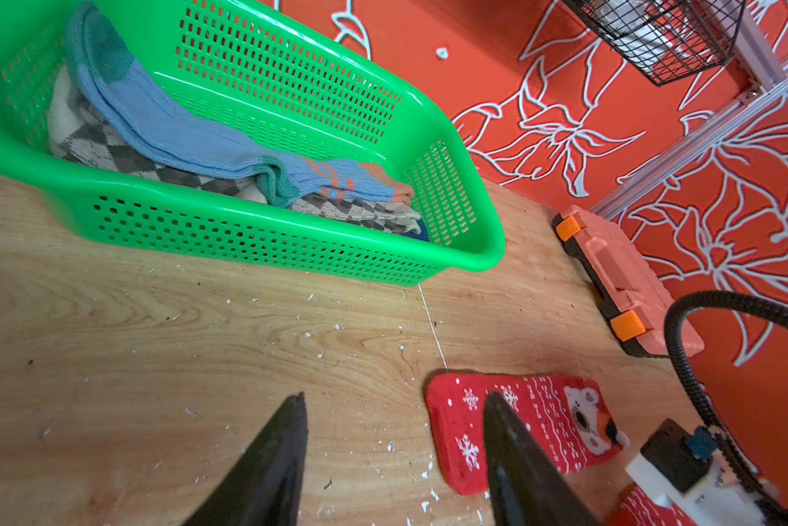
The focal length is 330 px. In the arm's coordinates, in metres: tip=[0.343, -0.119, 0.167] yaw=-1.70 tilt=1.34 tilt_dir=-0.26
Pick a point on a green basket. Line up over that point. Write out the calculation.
Green basket: pixel (305, 95)
Where the gripper would land: (252, 506)
Offset right in the picture ≈ -0.061 m, after correcting for the viewing angle (in raw pixels, the point is right of the landing spot)
Offset up in the picture ≈ 0.344 m
Picture right, in the arm's axes = (cos(yaw), sin(yaw)) = (cos(-1.70), sin(-1.70)) = (-0.129, -0.992)
Picture up, in the arm's axes = (-sin(yaw), cos(yaw)) = (0.992, -0.129)
Move = offset right × picture right + offset up × picture up = -0.061 × (-0.129, -0.992) + 0.344 × (0.992, -0.129) = (0.349, 0.016) m
Target = tip + move = (0.343, -0.119) + (0.349, 0.016) = (0.692, -0.103) m
Length of the move = √(0.349² + 0.016²) = 0.349 m
Lined up before the move (within 0.02 m)? 0.349 ≥ 0.02, so no
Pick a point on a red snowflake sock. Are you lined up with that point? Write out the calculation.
Red snowflake sock: pixel (562, 411)
Where the gripper would land: (252, 506)
Offset right in the picture ≈ 0.295 m
Offset up in the picture ≈ 0.098 m
Picture right, in the arm's axes = (cos(yaw), sin(yaw)) = (cos(-1.70), sin(-1.70)) = (-0.129, -0.992)
Picture up, in the arm's axes = (-sin(yaw), cos(yaw)) = (0.992, -0.129)
Move = offset right × picture right + offset up × picture up = 0.295 × (-0.129, -0.992) + 0.098 × (0.992, -0.129) = (0.059, -0.305) m
Target = tip + move = (0.343, -0.119) + (0.059, -0.305) = (0.402, -0.424) m
Length of the move = √(0.059² + (-0.305)²) = 0.311 m
Lined up (within 0.02 m)? 0.311 ≥ 0.02, so no
